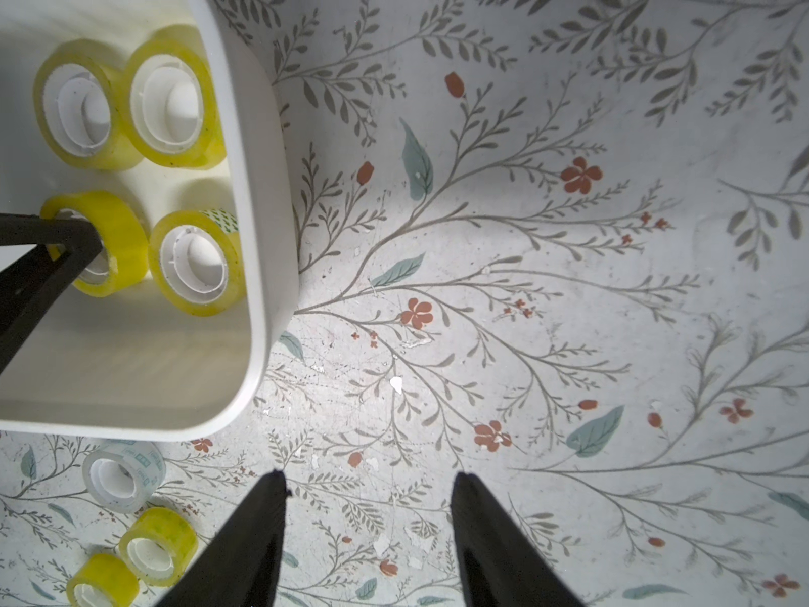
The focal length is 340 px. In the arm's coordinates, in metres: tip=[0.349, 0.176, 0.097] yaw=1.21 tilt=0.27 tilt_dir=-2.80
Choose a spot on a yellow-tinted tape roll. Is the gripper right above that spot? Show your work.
Yellow-tinted tape roll: pixel (160, 542)
Spot straight below the gripper: (406, 354)
Gap right in the image ≈ -0.163 m
Gap up in the image ≈ -0.137 m
Image right, in the arm's axes = (cos(yaw), sin(yaw)) = (cos(1.21), sin(1.21)) = (0.353, 0.936)
Image up, in the arm's axes = (-sin(yaw), cos(yaw)) = (-0.936, 0.353)
Move = gap right × image right + gap up × image up = -0.163 × (0.353, 0.936) + (-0.137) × (-0.936, 0.353) = (0.071, -0.201) m
Goal = tip + move = (0.349, 0.176) + (0.071, -0.201) = (0.420, -0.025) m
Distance to move = √(0.071² + (-0.201)²) = 0.213 m
Lined up (within 0.02 m)? 0.213 ≥ 0.02, so no
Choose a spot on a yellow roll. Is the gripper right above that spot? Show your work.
Yellow roll: pixel (75, 85)
Spot straight below the gripper: (406, 354)
Gap right in the image ≈ -0.155 m
Gap up in the image ≈ 0.122 m
Image right, in the arm's axes = (cos(yaw), sin(yaw)) = (cos(1.21), sin(1.21)) = (0.353, 0.936)
Image up, in the arm's axes = (-sin(yaw), cos(yaw)) = (-0.936, 0.353)
Move = gap right × image right + gap up × image up = -0.155 × (0.353, 0.936) + 0.122 × (-0.936, 0.353) = (-0.169, -0.102) m
Goal = tip + move = (0.349, 0.176) + (-0.169, -0.102) = (0.180, 0.074) m
Distance to move = √((-0.169)² + (-0.102)²) = 0.197 m
Lined up (within 0.02 m)? 0.197 ≥ 0.02, so no
